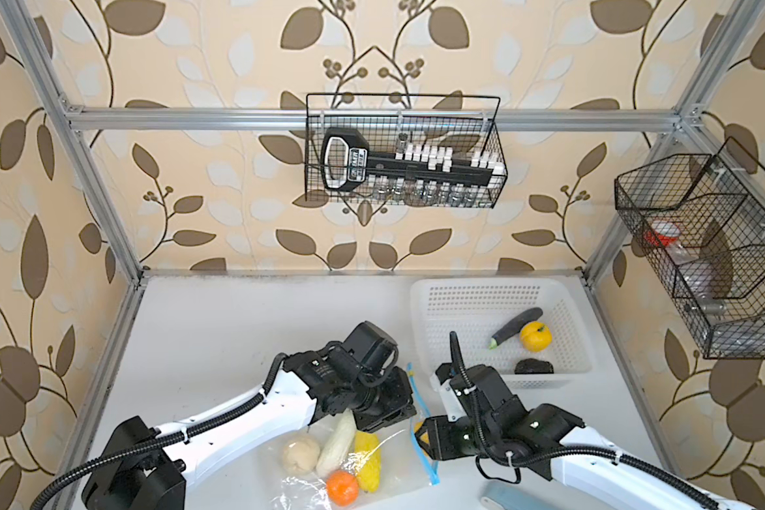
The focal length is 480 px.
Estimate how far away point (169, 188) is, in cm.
107.6
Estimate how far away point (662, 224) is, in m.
0.893
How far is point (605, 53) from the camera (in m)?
0.853
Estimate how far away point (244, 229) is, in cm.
116.2
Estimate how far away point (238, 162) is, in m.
1.019
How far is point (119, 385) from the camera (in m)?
1.031
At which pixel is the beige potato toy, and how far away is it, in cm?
(301, 456), 87.1 cm
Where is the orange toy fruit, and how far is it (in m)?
(343, 486), 0.836 m
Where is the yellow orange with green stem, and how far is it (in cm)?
(536, 336), 102.5 cm
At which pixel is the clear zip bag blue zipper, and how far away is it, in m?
(334, 467), 0.878 m
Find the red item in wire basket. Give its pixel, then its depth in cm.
(660, 233), 82.7 cm
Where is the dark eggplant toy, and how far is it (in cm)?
(525, 366), 99.2 cm
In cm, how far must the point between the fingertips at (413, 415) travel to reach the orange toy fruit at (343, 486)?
18.0
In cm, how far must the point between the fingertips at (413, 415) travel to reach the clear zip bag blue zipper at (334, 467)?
19.1
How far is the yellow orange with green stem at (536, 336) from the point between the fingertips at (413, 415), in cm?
39.7
